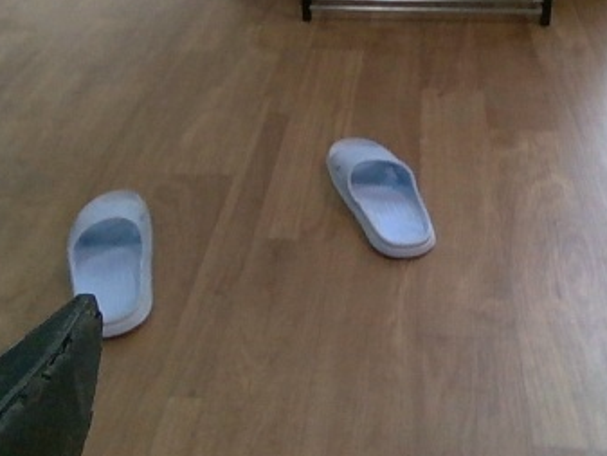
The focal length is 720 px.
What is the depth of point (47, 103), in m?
1.238
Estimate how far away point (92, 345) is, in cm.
9.6
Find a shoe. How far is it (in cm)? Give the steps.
Pixel: (110, 240)
Opposite edges: (69, 264), (150, 264)
Span in the image = 150 − 69 = 81 px
Physical span ≈ 9.5 cm
Depth = focal length × physical span ÷ span in the image = 720 × 9.5 ÷ 81 = 84.4 cm
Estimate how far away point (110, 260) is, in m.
0.845
